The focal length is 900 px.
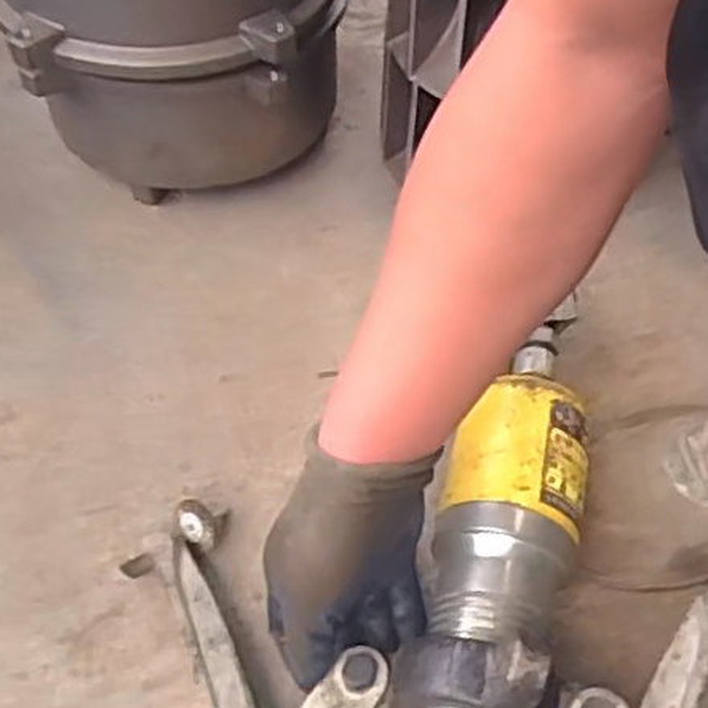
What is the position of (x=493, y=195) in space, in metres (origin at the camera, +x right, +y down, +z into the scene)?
(0.064, -0.073, 0.410)

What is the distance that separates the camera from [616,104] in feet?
1.258

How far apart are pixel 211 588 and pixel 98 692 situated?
90mm

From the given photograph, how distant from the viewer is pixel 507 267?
1.384 feet

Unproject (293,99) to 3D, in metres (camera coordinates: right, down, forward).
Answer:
(-0.048, -0.203, 0.710)

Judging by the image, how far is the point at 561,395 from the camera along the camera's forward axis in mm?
576

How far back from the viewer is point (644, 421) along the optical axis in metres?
0.627

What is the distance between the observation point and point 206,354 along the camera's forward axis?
28.18 inches

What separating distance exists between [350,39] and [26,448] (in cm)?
56.3

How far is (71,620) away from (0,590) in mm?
54

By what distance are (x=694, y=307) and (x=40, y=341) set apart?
1.761 ft

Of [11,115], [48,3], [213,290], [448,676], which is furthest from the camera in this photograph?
[11,115]

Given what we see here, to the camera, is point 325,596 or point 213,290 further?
point 213,290

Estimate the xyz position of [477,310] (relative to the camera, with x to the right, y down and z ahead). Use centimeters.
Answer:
(5.9, -2.1, 43.0)

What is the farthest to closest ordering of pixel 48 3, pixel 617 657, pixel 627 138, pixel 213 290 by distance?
pixel 213 290 > pixel 48 3 > pixel 617 657 > pixel 627 138

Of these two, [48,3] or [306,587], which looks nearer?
[306,587]

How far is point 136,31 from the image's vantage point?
64.7 centimetres

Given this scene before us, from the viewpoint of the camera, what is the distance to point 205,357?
71.4cm

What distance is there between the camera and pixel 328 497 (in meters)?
0.480

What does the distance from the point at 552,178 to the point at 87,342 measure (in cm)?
44.6

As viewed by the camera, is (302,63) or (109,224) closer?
(302,63)

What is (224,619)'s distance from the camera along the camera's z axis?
0.573m

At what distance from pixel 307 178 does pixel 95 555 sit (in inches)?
15.54
